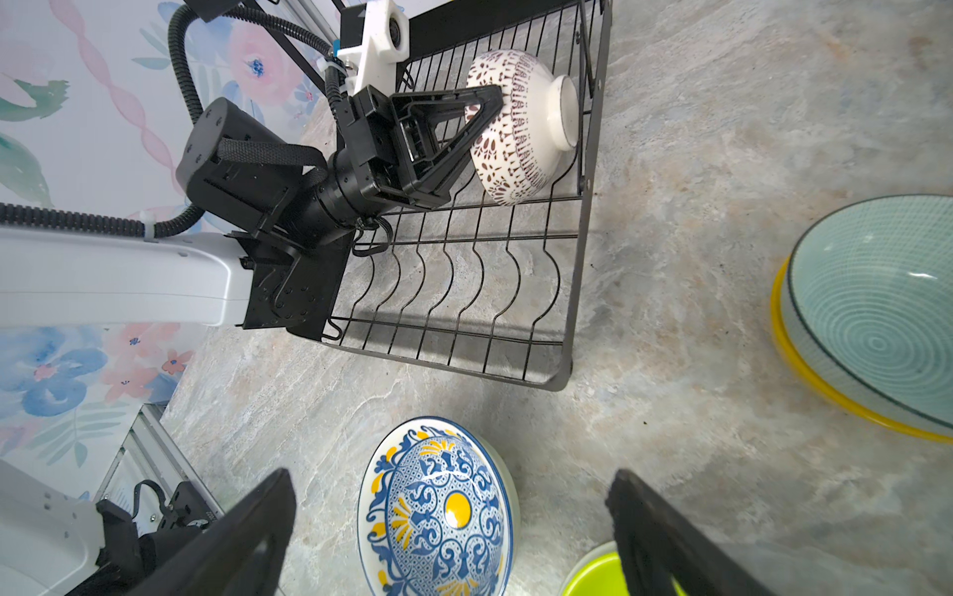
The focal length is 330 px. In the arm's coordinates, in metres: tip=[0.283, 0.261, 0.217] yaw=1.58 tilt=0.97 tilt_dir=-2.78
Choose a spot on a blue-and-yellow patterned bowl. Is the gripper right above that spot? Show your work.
Blue-and-yellow patterned bowl: pixel (438, 507)
Spot straight below the gripper: (573, 469)
Error right in the image ~ -0.103 m
Error up in the image ~ -0.028 m
Image right, in the arm's axes = (cos(yaw), sin(yaw)) = (cos(1.58), sin(1.58)) = (-0.009, 1.000)
Image up, in the arm's axes = (-sin(yaw), cos(yaw)) = (-1.000, -0.009)
Move = error right * image right + error up * image up = -0.103 * (-0.009, 1.000) + (-0.028) * (-1.000, -0.009) = (0.029, -0.103) m
Target = tip + move = (0.283, 0.261) + (0.029, -0.103) = (0.312, 0.158) m
Length of the move = sqrt(0.029**2 + (-0.103)**2) = 0.107 m
Lined up (within 0.02 m)? 0.107 >= 0.02, so no
